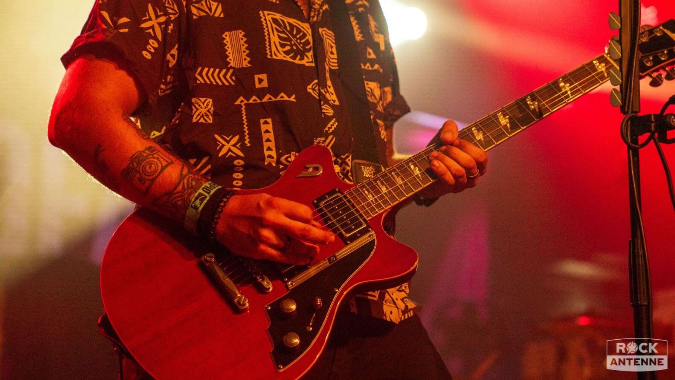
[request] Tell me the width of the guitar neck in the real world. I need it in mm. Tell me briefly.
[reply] It's about 49 mm across.
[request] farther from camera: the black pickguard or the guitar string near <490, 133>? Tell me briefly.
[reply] The guitar string is further.
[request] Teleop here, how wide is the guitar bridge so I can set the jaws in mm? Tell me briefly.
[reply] 16 mm, roughly.
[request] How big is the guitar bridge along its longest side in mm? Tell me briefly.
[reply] It measures roughly 83 mm.
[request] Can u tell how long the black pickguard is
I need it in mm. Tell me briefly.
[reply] I'd say 191 mm.
